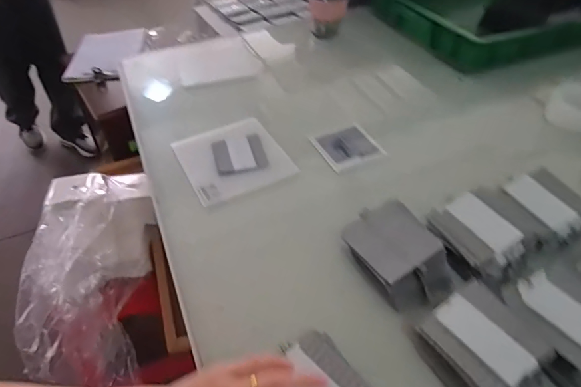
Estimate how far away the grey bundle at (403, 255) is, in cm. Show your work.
Edges: (364, 210), (437, 303)
Actual span ≈ 13.9 cm
Span in the image = sqrt((437 - 364)^2 + (303 - 210)^2) = 118 px
Focal length ≈ 390 px
Distance from the camera = focal length * actual span / span in the image = 390 * 13.9 / 118 = 45.9 cm
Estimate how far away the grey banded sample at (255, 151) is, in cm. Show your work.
Edges: (213, 160), (264, 150)
Actual span ≈ 8.4 cm
Span in the image = sqrt((264 - 213)^2 + (160 - 150)^2) = 52 px
Distance from the camera = focal length * actual span / span in the image = 390 * 8.4 / 52 = 63.0 cm
